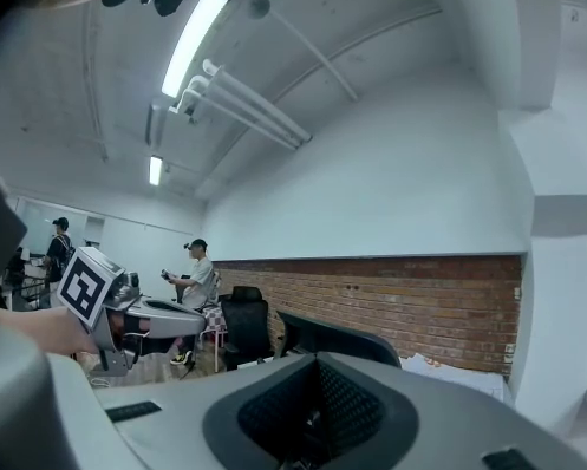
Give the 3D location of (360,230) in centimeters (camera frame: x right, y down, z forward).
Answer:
(46.9, -3.6, 119.2)

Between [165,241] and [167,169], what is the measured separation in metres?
1.877

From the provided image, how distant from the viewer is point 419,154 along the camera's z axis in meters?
0.960

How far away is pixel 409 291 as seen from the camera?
0.900 m

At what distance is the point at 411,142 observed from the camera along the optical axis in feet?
3.336

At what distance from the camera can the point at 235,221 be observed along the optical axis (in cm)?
286.6

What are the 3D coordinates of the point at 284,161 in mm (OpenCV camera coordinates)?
(-128, -906, 2165)

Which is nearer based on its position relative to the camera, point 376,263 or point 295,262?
point 376,263

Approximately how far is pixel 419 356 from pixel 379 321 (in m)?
0.337

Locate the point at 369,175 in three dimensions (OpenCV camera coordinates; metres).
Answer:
(0.547, -0.457, 1.233)

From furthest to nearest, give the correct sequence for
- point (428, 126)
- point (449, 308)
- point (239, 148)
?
1. point (239, 148)
2. point (428, 126)
3. point (449, 308)

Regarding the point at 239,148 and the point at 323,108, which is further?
the point at 239,148

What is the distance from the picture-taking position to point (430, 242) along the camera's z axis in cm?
81.9

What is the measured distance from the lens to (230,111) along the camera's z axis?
158.5cm

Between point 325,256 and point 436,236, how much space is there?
32.02 inches

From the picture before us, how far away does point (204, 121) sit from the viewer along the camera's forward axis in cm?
222.7

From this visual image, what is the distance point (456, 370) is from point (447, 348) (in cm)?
13.4

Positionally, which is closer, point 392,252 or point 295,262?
point 392,252

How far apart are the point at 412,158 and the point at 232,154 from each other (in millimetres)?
2635

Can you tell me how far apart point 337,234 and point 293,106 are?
157.9cm

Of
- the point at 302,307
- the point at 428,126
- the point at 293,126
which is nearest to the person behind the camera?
the point at 428,126

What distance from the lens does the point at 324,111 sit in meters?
1.828

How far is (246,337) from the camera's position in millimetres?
1542
